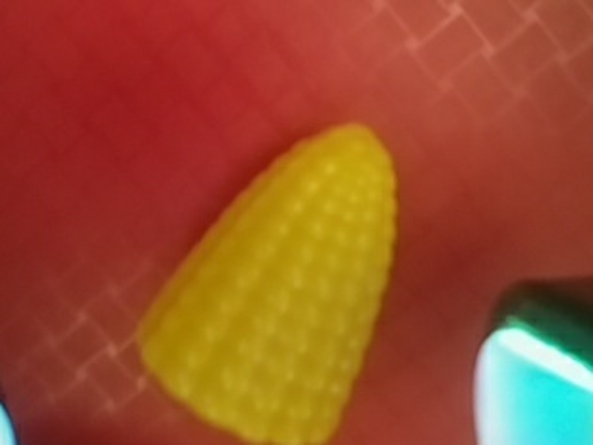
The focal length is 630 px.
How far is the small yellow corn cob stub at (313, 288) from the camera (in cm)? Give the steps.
Actual size ≈ 2.6 cm
Endpoints: (206, 235), (375, 319)
Size in the image = √((375 - 206)² + (319 - 235)²) = 189 px
Distance from the camera = focal length × actual size / size in the image = 630 × 2.6 / 189 = 8.7 cm
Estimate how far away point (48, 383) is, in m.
0.113
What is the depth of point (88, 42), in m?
0.102
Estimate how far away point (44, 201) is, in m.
0.107
